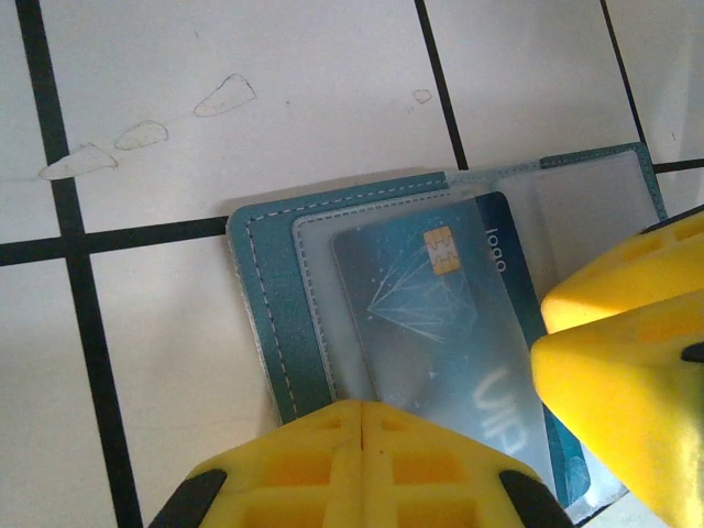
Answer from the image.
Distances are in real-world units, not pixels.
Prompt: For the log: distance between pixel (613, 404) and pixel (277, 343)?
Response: 65 millimeters.

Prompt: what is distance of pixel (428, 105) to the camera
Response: 125 millimeters.

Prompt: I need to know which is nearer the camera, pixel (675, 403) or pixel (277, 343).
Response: Pixel (675, 403).

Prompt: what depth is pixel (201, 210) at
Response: 92 millimeters.

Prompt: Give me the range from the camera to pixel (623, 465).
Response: 81 millimeters.

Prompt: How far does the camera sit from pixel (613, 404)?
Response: 78 millimeters.

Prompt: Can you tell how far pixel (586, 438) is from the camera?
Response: 88 millimeters.

